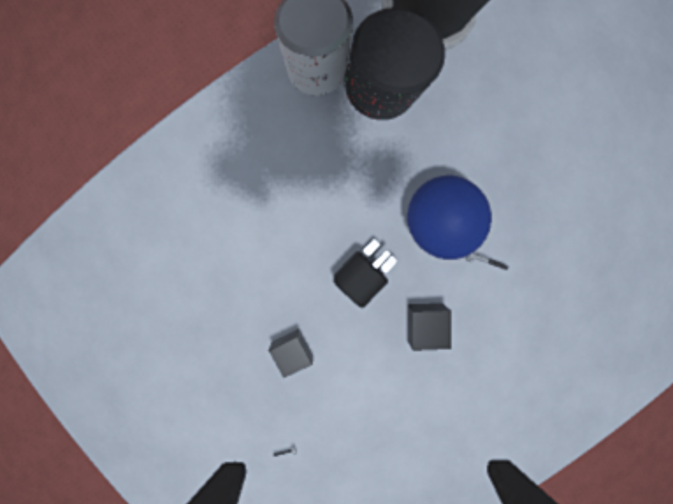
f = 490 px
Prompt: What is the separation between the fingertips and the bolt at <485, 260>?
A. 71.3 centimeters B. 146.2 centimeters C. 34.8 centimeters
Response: C.

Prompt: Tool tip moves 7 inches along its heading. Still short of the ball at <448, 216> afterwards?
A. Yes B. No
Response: A.

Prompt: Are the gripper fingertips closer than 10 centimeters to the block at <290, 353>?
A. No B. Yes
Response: A.

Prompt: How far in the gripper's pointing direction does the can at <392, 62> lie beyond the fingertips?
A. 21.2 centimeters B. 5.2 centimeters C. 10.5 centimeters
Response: A.

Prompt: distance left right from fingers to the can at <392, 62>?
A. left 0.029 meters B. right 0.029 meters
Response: B.

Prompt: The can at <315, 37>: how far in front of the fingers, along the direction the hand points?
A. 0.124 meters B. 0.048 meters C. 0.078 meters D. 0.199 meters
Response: D.

